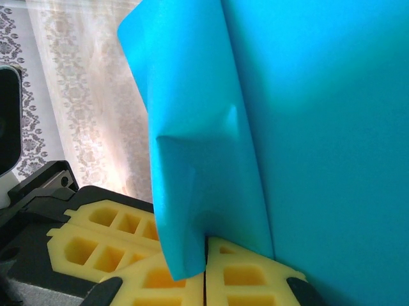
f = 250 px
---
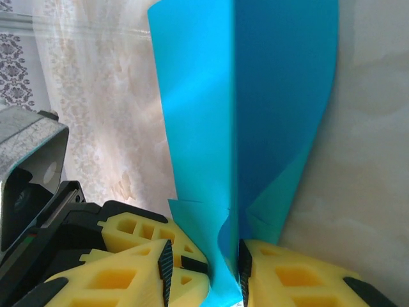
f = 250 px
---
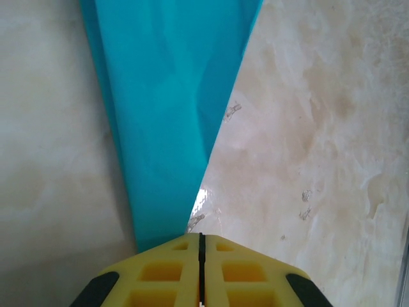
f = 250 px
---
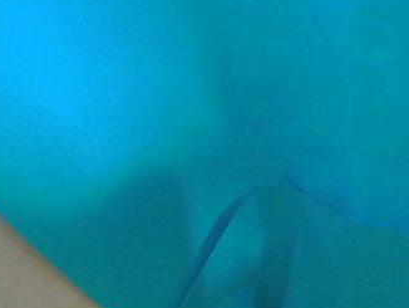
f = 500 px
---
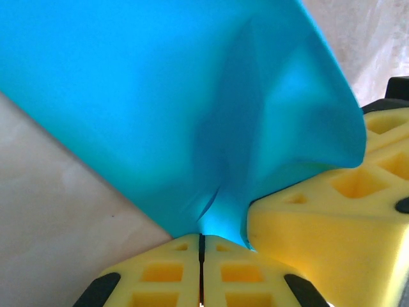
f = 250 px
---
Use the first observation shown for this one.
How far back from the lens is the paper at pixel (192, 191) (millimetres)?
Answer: 69
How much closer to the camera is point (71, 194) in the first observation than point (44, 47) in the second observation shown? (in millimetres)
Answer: 437
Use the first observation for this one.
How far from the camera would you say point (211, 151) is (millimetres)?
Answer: 67
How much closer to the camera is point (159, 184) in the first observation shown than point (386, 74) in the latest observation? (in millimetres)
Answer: 128
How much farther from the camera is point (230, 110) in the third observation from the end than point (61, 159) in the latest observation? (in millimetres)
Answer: 58
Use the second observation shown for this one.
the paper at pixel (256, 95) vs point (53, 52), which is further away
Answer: point (53, 52)
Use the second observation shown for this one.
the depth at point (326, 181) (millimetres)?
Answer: 76
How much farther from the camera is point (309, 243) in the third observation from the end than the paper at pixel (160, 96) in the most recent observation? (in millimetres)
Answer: 73
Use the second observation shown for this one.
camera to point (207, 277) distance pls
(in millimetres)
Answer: 129
